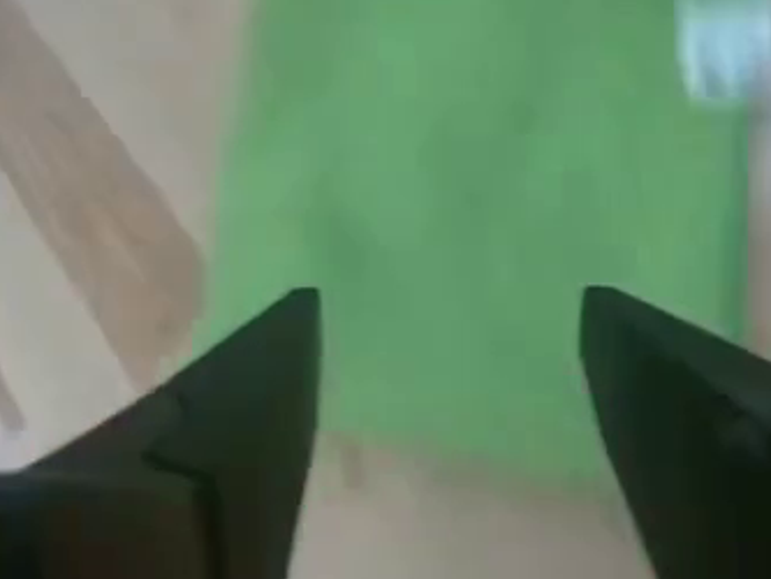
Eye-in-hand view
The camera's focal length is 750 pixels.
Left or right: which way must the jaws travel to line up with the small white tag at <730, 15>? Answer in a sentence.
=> The side of the gripper that the small white tag at <730, 15> is on is the right.
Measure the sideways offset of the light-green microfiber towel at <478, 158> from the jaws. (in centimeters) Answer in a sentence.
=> For the fingers to line up with the light-green microfiber towel at <478, 158>, the hand should shift 1.6 cm to the right.
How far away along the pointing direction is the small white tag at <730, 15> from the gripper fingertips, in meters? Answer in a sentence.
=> Moving straight along its axis, the tool tip reaches the level of the small white tag at <730, 15> after 0.083 m.
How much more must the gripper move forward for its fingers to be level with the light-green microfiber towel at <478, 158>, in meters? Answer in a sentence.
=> The forward offset of the light-green microfiber towel at <478, 158> from the gripper's fingertips along the tool axis is 0.097 m.
